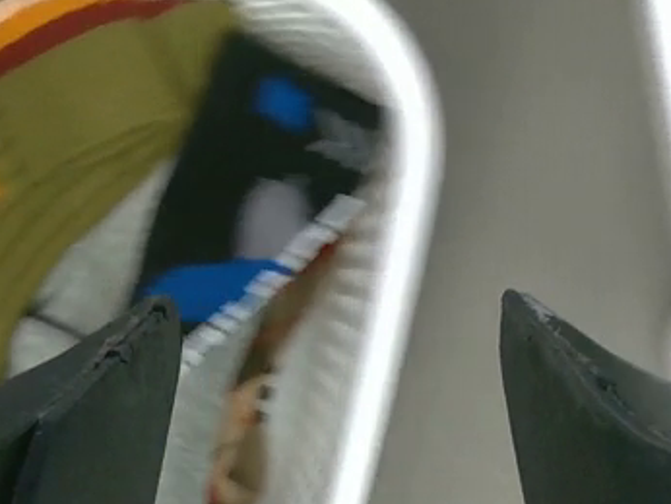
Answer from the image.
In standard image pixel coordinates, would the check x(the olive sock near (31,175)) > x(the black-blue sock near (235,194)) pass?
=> no
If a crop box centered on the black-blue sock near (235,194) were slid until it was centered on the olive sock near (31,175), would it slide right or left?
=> left
